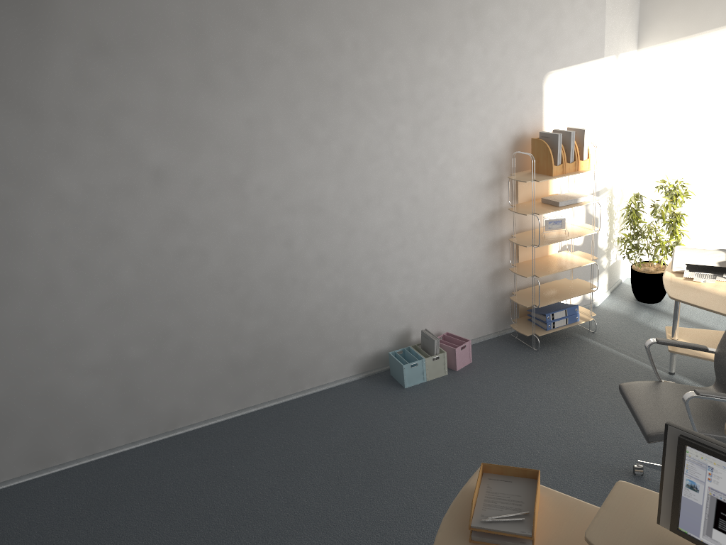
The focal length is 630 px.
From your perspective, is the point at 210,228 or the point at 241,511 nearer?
the point at 241,511

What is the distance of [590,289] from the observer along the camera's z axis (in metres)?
5.11

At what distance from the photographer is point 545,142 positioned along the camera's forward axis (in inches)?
183

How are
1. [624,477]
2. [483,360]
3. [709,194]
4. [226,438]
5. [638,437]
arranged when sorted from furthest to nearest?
1. [709,194]
2. [483,360]
3. [226,438]
4. [638,437]
5. [624,477]

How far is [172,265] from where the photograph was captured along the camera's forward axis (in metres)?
4.08

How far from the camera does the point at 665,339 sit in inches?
134

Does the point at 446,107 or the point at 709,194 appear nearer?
the point at 446,107

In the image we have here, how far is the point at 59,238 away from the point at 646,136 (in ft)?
16.2

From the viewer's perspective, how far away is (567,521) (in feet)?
7.59

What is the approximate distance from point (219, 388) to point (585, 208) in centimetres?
333

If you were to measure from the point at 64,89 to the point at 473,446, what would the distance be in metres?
3.22

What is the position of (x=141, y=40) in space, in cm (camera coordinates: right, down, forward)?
(-128, -134, 364)

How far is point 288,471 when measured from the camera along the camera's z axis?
3900mm

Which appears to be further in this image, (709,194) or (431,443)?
(709,194)

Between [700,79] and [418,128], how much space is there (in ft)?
8.68

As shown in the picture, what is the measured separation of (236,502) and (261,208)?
1.85 meters

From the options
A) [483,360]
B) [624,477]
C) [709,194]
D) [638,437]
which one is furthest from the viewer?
[709,194]

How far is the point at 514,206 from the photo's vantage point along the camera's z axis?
16.1 feet

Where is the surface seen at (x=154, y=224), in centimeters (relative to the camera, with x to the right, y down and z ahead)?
(-131, -30, 396)

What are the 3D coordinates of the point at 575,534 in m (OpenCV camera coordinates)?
(0.76, 0.94, 2.25)

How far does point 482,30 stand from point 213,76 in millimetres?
1951

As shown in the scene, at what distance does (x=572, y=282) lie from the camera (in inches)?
208

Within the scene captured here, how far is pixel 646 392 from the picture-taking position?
3.37 metres
